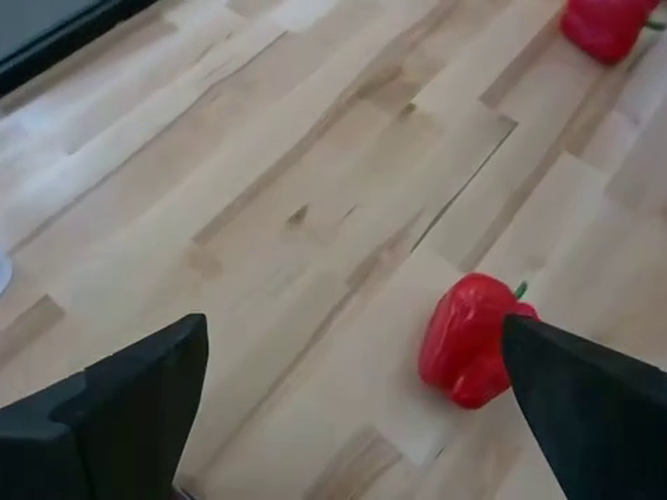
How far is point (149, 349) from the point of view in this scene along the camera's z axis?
0.272 ft

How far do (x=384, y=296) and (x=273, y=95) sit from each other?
8.27 inches

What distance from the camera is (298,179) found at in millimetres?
363

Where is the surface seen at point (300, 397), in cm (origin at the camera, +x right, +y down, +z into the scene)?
(-2.1, 9.5, 28.8)

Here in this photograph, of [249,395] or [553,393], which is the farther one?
[249,395]

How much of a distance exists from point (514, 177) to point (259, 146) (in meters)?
0.214

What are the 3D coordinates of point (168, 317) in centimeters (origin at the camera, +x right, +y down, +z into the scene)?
(-11.4, 4.7, 30.6)

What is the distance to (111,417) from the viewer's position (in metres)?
0.064

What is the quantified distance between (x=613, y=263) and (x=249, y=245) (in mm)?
275

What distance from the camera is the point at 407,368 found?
0.301 meters

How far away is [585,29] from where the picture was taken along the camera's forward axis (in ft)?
1.440

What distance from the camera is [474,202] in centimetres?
36.3

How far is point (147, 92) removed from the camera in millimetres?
396

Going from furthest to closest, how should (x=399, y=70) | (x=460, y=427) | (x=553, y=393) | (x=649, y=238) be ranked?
(x=399, y=70)
(x=649, y=238)
(x=460, y=427)
(x=553, y=393)

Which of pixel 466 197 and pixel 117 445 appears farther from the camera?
pixel 466 197

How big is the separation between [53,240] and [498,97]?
1.289 ft

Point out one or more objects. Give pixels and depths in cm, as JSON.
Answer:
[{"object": "pepper", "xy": [468, 340], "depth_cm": 25.6}]

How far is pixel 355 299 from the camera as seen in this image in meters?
0.320
